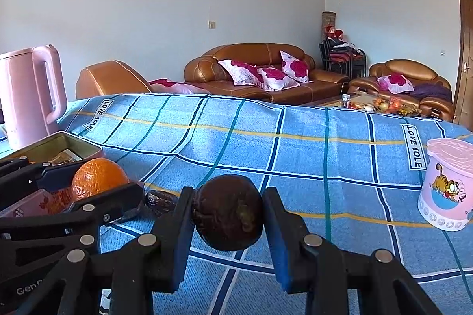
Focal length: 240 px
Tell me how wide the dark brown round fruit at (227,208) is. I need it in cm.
3.1 centimetres

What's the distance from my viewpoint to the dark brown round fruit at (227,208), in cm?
10.0 centimetres

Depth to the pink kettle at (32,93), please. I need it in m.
0.383 metres

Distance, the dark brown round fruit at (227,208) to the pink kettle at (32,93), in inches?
20.1 inches

